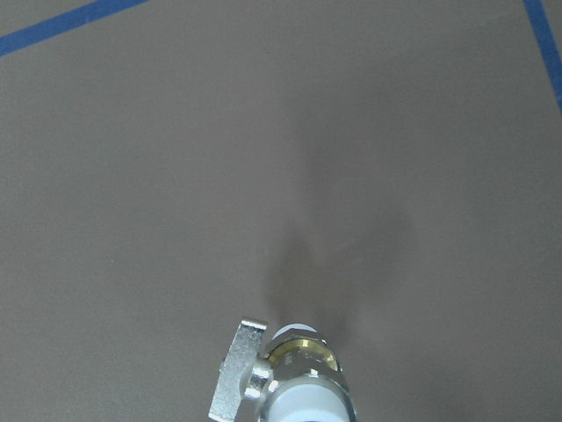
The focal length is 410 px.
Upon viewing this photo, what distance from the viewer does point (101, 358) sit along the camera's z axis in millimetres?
242

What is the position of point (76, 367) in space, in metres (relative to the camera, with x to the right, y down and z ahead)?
(-0.121, 0.092, 0.242)

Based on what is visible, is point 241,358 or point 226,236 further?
point 226,236

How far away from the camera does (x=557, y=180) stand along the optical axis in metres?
0.242

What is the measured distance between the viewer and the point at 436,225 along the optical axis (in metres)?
0.242

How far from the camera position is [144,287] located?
240 millimetres

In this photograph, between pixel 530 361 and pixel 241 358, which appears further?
pixel 530 361

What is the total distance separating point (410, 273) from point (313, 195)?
0.075 m

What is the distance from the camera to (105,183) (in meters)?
0.236

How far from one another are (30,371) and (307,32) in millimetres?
257

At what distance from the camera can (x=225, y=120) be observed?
0.235 metres

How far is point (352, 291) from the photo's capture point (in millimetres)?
243

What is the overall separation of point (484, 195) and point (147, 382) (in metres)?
0.229

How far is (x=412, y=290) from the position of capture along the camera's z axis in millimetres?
243

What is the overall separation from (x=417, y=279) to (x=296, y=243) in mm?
75

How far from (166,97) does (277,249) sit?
0.357ft

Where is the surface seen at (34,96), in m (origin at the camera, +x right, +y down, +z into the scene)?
(-0.141, -0.066, 0.232)

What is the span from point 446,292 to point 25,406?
0.261 meters

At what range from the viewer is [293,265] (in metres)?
0.241

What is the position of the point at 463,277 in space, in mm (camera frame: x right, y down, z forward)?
(109, 39, 244)
